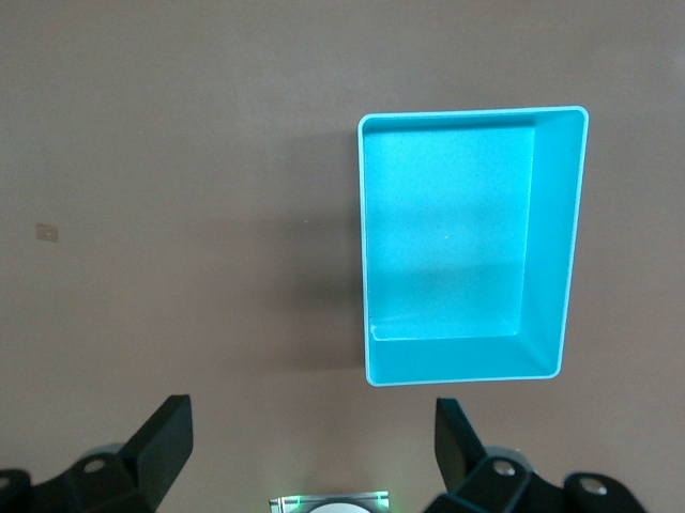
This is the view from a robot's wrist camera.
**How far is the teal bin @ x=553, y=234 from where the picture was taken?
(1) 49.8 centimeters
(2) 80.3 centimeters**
(1)

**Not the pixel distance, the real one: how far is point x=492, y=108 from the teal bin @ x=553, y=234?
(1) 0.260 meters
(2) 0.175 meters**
(2)

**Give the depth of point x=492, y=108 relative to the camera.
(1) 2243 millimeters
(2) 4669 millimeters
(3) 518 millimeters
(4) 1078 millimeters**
(3)

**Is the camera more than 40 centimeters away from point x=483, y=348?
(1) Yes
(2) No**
(1)

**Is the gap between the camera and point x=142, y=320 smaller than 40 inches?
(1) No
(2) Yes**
(2)

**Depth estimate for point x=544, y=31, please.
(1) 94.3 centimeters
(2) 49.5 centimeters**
(2)

